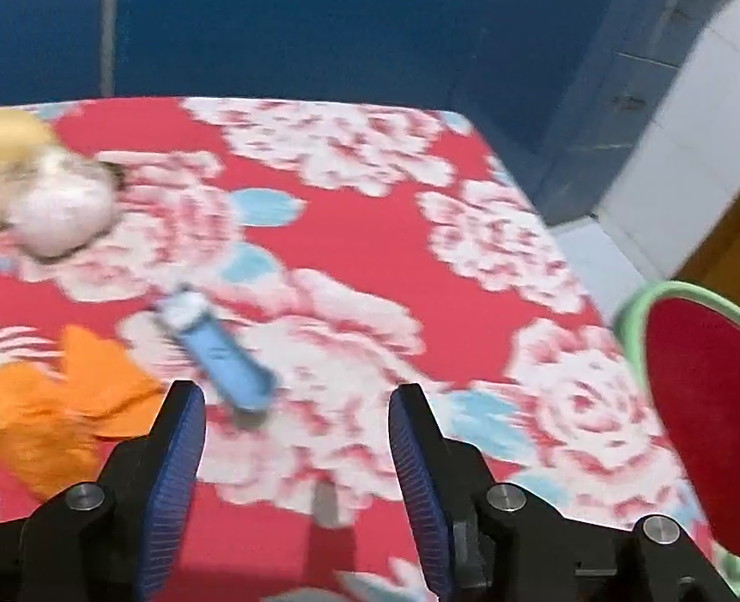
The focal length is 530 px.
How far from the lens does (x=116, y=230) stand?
0.23 metres

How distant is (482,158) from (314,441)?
253 mm

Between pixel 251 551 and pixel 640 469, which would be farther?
pixel 640 469

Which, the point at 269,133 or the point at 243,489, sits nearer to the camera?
the point at 243,489

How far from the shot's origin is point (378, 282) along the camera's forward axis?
0.26 meters

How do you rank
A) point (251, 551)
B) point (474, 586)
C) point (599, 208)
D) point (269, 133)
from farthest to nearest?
1. point (599, 208)
2. point (269, 133)
3. point (251, 551)
4. point (474, 586)

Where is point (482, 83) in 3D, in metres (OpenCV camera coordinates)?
(0.171, -0.310, 0.712)

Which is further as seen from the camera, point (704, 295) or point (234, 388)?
point (704, 295)

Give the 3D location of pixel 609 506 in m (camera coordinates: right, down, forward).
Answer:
(0.115, 0.097, 0.219)

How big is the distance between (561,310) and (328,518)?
0.18m

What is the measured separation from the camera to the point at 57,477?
0.14 m

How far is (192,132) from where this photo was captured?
0.29m

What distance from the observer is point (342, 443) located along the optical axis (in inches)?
8.01

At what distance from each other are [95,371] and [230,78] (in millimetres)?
415

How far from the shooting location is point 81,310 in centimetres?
20.0

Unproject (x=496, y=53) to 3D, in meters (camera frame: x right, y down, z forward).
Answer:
(0.187, -0.341, 0.674)

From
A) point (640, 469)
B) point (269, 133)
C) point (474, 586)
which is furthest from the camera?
point (269, 133)

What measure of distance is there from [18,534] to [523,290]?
0.889 feet

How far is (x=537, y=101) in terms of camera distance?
32.12 inches

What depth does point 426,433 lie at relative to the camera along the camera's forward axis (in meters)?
0.10

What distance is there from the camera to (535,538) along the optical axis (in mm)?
72

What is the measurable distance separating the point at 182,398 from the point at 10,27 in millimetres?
417

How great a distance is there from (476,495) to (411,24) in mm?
595
